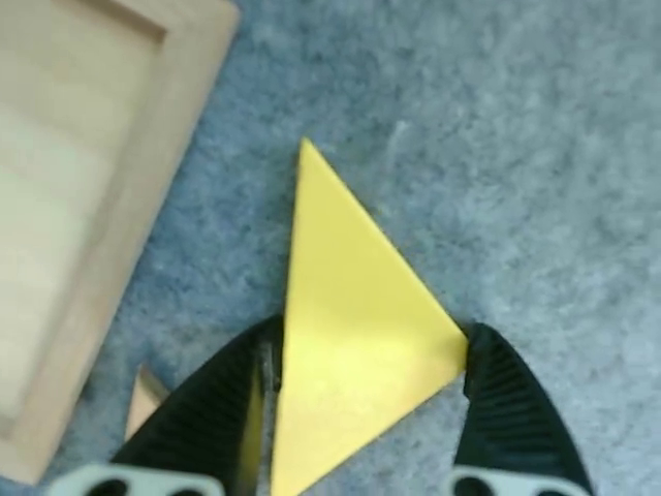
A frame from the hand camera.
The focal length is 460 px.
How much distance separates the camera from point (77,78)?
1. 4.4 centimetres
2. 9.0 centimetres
2.

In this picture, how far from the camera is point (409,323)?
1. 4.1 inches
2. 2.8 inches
1.

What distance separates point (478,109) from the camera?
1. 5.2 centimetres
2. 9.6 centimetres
2.

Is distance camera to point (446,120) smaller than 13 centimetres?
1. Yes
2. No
1.

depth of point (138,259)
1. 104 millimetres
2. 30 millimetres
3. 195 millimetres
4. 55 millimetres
1.

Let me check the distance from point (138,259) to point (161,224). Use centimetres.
1.0 centimetres

